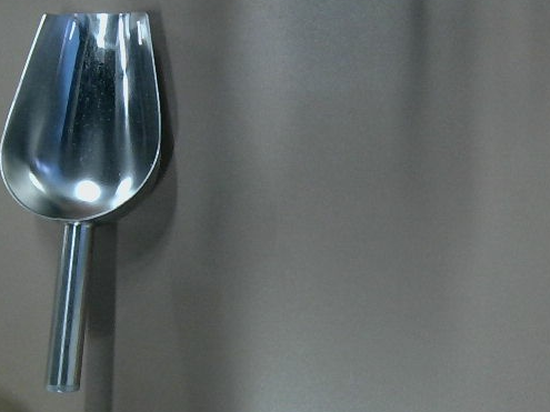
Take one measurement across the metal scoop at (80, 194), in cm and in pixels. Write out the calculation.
Physical size ≈ 22.2 cm
Opposite edges: (80, 13), (80, 369)
Size in pixels = 369 - 13 = 356 px
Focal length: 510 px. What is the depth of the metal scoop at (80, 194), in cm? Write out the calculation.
Depth = focal length * physical size / size in pixels = 510 * 22.2 / 356 = 31.8 cm
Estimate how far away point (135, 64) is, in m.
0.33
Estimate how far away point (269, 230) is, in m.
0.33
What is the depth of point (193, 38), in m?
0.34
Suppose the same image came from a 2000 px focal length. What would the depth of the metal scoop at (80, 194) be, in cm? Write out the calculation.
Depth = focal length * physical size / size in pixels = 2000 * 22.2 / 356 = 124.7 cm
